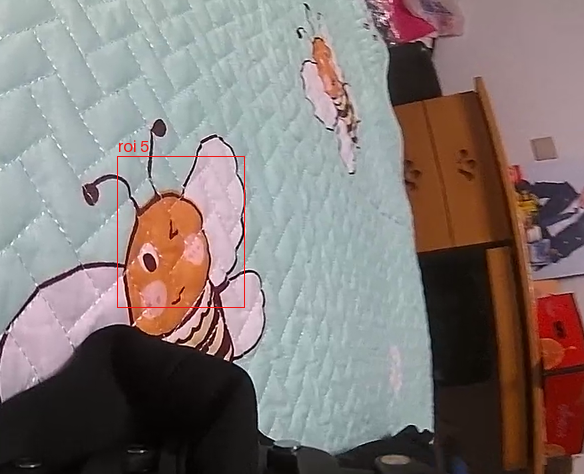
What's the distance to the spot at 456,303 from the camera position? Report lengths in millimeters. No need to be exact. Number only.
1301
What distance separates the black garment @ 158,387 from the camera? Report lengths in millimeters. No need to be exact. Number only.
112
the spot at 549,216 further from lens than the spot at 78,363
Yes
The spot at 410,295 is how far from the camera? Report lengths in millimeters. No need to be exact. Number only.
561
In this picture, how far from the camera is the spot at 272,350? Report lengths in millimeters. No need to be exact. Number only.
215
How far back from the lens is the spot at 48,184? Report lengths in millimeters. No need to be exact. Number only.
115
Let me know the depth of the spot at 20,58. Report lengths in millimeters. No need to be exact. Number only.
112
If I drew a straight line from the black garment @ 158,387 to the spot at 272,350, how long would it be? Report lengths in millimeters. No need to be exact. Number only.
107
